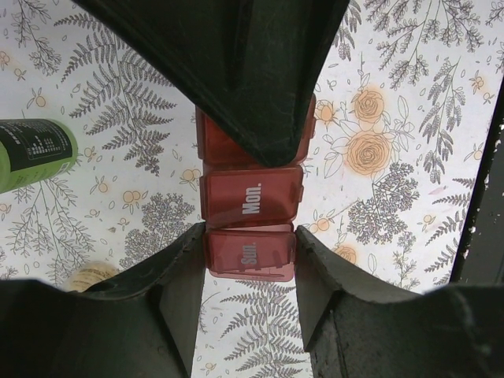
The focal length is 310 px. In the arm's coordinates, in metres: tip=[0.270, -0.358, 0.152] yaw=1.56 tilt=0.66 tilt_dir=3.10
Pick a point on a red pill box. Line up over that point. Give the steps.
Red pill box: pixel (253, 197)
Going straight down, the gripper lands at: (249, 231)
Offset right in the image ≈ 0.001 m
Offset up in the image ≈ 0.022 m
Image right, in the arm's axes = (cos(yaw), sin(yaw)) = (cos(1.56), sin(1.56)) = (0.011, 1.000)
Image up, in the arm's axes = (-sin(yaw), cos(yaw)) = (-1.000, 0.011)
Move = offset right * image right + offset up * image up = 0.001 * (0.011, 1.000) + 0.022 * (-1.000, 0.011) = (-0.022, 0.001) m
Goal = tip + move = (0.270, -0.358) + (-0.022, 0.001) = (0.248, -0.357) m
Distance to move = sqrt((-0.022)^2 + 0.001^2) = 0.022 m
Lined up before moving (within 0.02 m)? 0.022 >= 0.02, so no
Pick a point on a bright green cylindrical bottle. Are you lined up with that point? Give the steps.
Bright green cylindrical bottle: pixel (37, 147)
Going straight down, the gripper lands at: (249, 231)
Offset right in the image ≈ -0.152 m
Offset up in the image ≈ 0.033 m
Image right, in the arm's axes = (cos(yaw), sin(yaw)) = (cos(1.56), sin(1.56)) = (0.011, 1.000)
Image up, in the arm's axes = (-sin(yaw), cos(yaw)) = (-1.000, 0.011)
Move = offset right * image right + offset up * image up = -0.152 * (0.011, 1.000) + 0.033 * (-1.000, 0.011) = (-0.035, -0.152) m
Goal = tip + move = (0.270, -0.358) + (-0.035, -0.152) = (0.235, -0.510) m
Distance to move = sqrt((-0.035)^2 + (-0.152)^2) = 0.156 m
Lined up (within 0.02 m)? 0.156 >= 0.02, so no
